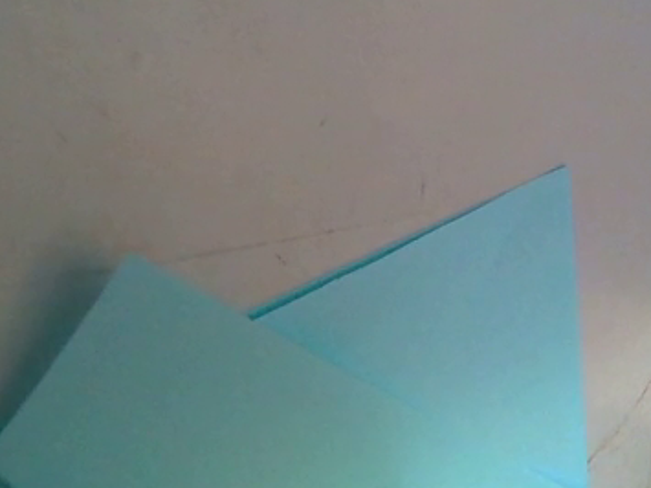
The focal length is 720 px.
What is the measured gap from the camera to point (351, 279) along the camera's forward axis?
0.247 feet

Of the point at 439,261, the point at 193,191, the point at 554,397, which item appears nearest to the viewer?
the point at 193,191

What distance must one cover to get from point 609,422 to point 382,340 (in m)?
0.078

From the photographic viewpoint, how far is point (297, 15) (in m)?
0.064

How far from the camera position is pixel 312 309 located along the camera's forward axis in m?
0.072

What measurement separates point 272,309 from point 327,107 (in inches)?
0.77

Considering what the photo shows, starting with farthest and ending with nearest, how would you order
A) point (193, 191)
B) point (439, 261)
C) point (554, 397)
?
point (554, 397)
point (439, 261)
point (193, 191)

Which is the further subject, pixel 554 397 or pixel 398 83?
pixel 554 397

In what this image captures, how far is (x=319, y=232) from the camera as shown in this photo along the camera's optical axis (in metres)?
0.071

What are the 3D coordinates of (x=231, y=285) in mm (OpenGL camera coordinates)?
(-8, -4, -65)

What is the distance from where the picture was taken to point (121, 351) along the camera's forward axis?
2.31 inches

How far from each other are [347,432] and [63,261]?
3.9 centimetres

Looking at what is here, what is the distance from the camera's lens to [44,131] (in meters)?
0.051

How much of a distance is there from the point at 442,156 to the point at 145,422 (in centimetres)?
4.3

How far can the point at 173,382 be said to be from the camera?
0.063m

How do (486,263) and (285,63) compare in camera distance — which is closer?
(285,63)

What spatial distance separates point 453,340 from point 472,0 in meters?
0.041

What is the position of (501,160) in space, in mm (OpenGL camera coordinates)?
(22, 10, -90)

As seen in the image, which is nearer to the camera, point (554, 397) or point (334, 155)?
point (334, 155)

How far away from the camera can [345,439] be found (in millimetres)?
80

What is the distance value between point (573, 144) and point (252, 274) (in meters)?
0.057

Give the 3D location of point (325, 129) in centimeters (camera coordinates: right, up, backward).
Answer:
(0.0, 1.1, -6.9)

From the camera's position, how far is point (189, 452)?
0.215ft
